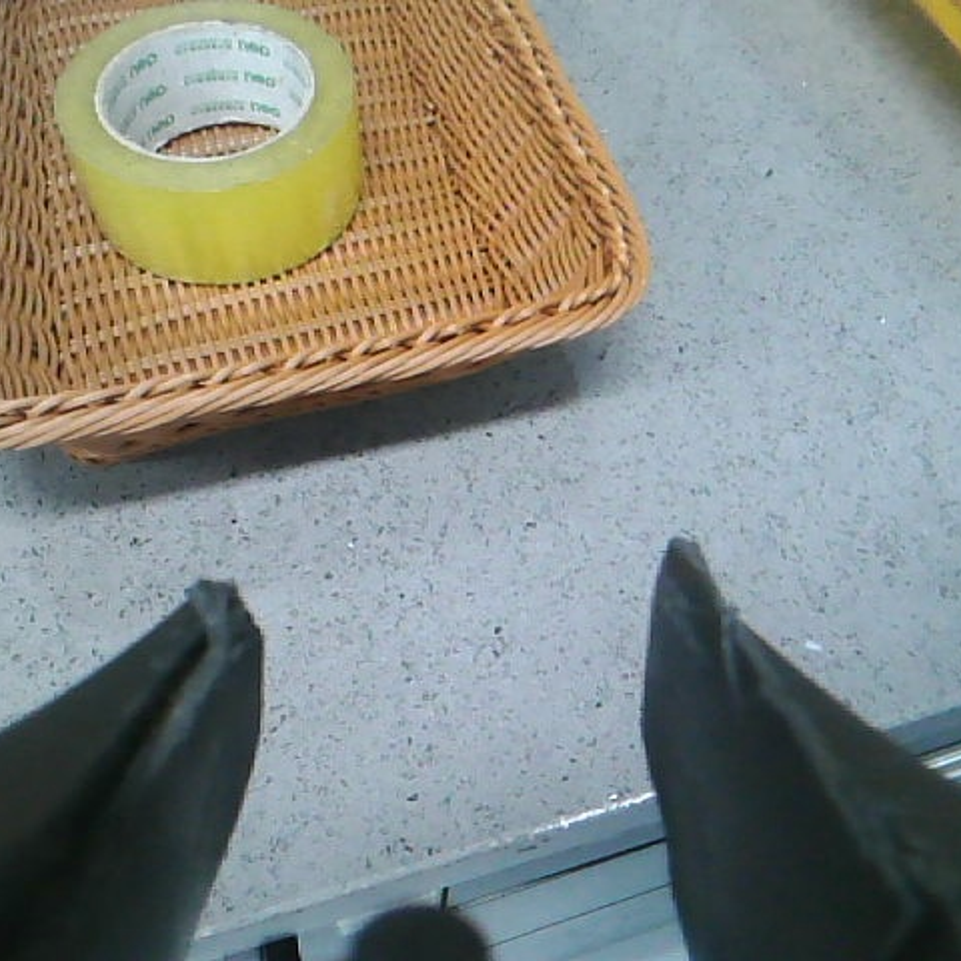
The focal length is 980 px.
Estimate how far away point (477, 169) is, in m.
0.411
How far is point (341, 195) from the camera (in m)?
0.385
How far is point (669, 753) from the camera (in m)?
0.108
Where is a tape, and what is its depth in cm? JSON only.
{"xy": [181, 69], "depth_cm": 40.0}
